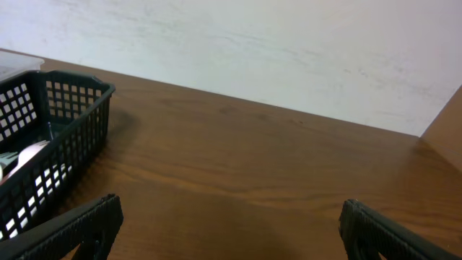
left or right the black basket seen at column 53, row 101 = left
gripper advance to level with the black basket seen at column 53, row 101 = 11.3 in
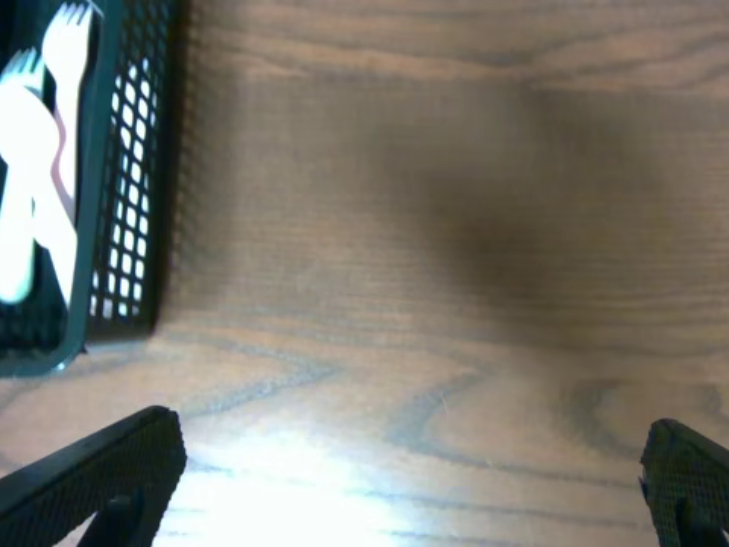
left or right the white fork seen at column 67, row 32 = left
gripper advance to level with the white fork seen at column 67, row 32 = 10.1 in
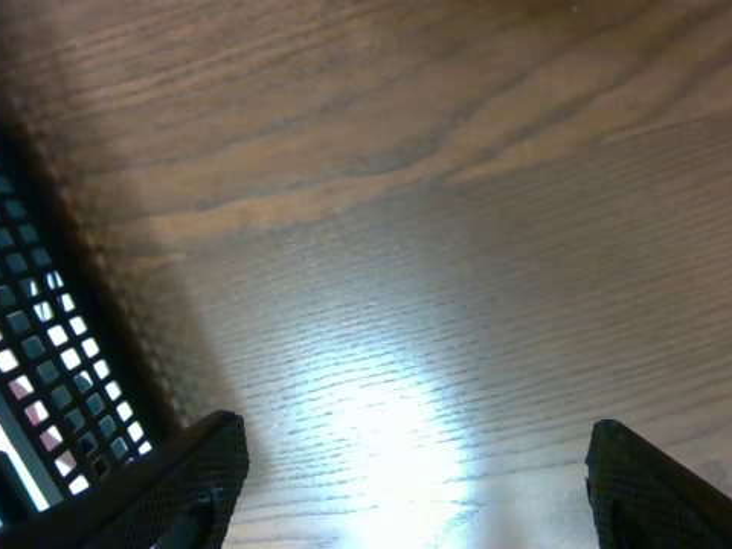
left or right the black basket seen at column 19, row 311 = left
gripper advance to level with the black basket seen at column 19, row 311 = 4.4 in
